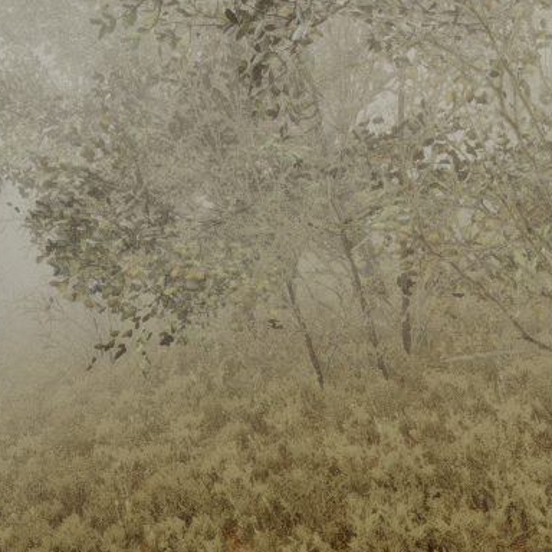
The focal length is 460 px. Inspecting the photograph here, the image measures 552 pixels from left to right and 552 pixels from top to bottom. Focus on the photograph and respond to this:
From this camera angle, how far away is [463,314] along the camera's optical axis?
853 cm

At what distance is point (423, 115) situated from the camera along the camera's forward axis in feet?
21.9

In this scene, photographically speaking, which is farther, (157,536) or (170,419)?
(170,419)

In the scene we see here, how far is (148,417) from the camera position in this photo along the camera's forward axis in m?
8.67

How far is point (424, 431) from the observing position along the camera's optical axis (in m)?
6.29

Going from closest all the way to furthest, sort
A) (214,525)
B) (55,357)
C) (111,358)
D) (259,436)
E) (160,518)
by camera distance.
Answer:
(214,525)
(160,518)
(259,436)
(111,358)
(55,357)

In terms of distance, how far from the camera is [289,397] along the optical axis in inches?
300

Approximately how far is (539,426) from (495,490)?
3.79ft

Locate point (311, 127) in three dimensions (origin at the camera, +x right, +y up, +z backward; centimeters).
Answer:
(51, 226, -674)

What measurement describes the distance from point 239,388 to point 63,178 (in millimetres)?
4933

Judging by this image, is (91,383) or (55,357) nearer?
(91,383)

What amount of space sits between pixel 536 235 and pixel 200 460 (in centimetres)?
515

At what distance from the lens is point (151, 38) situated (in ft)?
14.7

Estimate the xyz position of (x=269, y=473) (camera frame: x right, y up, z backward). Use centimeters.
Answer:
(-12, -226, -576)

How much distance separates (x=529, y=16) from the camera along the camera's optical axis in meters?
3.73

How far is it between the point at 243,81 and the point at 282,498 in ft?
14.1

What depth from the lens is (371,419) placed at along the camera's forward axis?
6.58m

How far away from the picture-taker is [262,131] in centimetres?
741

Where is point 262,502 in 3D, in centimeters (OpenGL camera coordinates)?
(-20, -248, -556)

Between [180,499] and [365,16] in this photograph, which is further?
[180,499]

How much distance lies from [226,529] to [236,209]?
5280 mm

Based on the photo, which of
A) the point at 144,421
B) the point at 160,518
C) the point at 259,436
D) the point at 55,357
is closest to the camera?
the point at 160,518

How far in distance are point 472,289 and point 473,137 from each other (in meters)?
2.18
